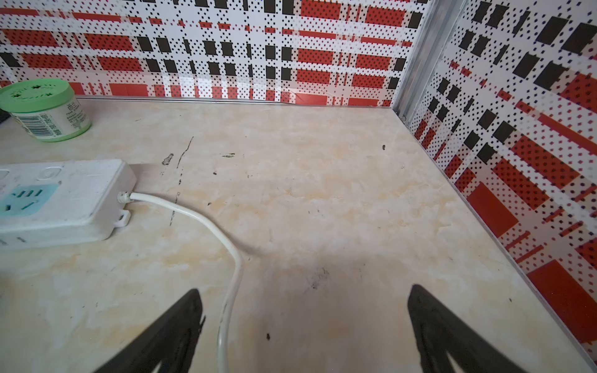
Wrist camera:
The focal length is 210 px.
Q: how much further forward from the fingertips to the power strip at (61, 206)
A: The forward distance from the fingertips along the tool axis to the power strip at (61, 206) is 3.7 in.
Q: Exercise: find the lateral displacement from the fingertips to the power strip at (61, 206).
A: With respect to the gripper tips, the lateral displacement of the power strip at (61, 206) is 8.2 in left.
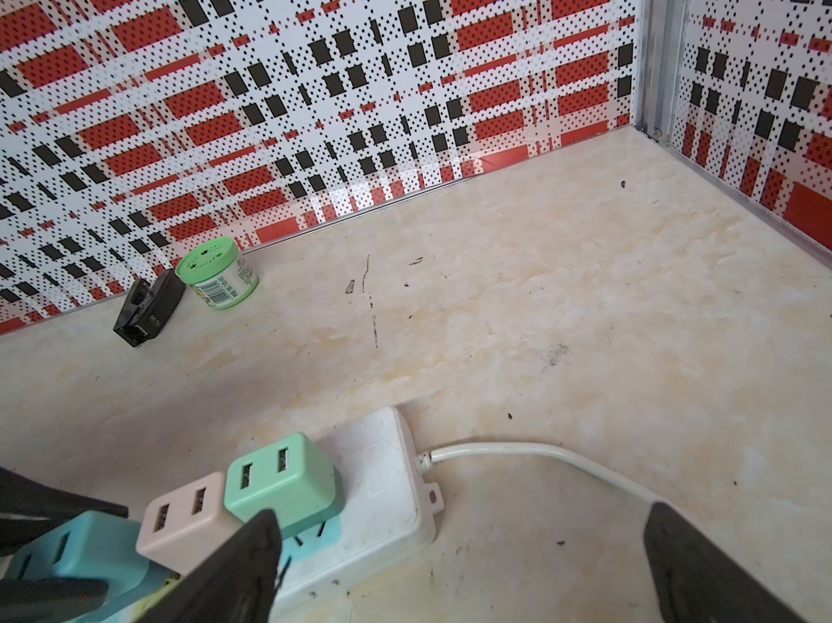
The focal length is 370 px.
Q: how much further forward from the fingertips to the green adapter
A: The forward distance from the fingertips along the tool axis to the green adapter is 2.4 in.
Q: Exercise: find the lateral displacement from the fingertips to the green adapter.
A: With respect to the gripper tips, the lateral displacement of the green adapter is 3.1 in left.
